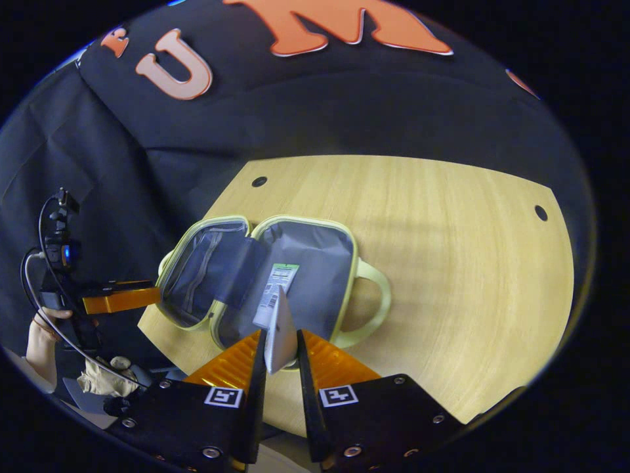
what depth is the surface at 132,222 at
74.0 centimeters
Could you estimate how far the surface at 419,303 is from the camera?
32.5 centimeters
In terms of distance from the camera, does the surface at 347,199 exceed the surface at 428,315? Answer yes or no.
yes
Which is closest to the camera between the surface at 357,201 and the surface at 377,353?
the surface at 377,353
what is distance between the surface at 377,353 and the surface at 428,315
11.5 centimeters
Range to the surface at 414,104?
34.2 centimeters
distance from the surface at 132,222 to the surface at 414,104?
119.7 centimeters
